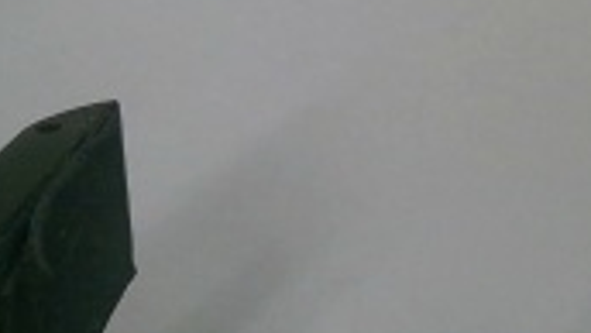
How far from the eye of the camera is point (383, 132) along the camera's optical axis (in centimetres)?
19.8

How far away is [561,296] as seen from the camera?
189 mm

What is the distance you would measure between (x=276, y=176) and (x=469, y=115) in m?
0.064

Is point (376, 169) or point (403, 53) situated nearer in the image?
point (376, 169)

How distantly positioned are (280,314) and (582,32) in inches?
5.90

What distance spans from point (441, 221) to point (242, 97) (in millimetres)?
59

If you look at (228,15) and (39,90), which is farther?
(228,15)

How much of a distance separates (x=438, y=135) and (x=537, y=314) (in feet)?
0.175

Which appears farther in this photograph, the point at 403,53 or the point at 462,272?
the point at 403,53

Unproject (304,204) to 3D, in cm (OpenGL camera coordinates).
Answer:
(0.2, -0.9, -17.9)

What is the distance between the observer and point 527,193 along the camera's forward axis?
202 mm

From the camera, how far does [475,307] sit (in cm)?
18.0

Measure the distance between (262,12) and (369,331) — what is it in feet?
0.302

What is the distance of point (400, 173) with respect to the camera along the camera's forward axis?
193mm

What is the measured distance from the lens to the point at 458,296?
180mm

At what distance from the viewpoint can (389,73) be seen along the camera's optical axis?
209mm

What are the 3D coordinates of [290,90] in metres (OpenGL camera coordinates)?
(-0.001, 0.020, -0.195)

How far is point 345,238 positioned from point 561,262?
0.061 meters

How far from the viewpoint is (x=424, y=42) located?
22.0 cm

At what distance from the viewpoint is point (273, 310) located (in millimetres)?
164

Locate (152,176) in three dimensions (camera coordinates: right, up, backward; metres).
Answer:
(-0.032, -0.002, -0.171)
